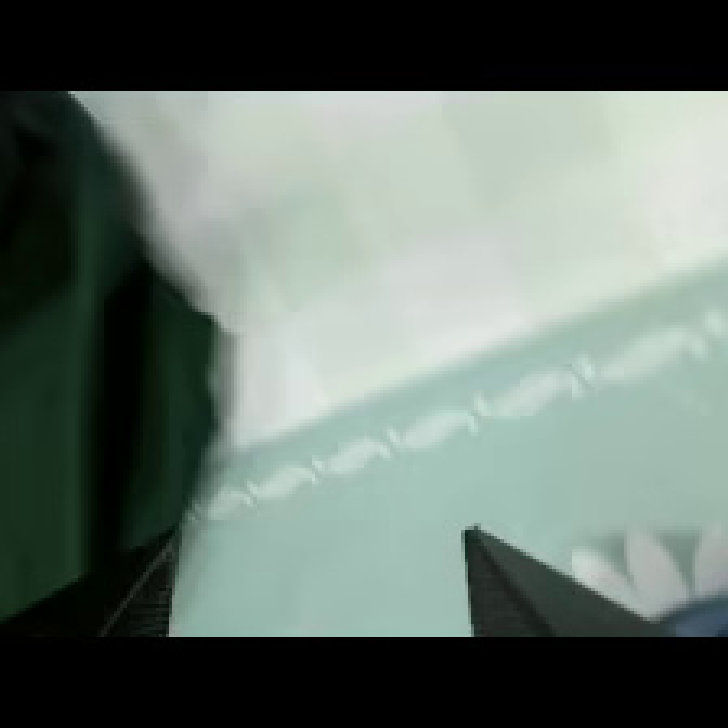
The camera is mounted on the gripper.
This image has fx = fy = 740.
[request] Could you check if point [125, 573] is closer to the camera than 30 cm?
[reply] Yes.
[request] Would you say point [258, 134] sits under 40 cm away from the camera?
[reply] Yes.
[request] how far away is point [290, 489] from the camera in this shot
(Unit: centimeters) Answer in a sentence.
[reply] The z-distance from the camera to point [290, 489] is 31 cm.
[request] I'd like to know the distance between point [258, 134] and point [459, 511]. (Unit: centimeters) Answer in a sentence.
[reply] The estimated distance from point [459, 511] to point [258, 134] is 15 cm.
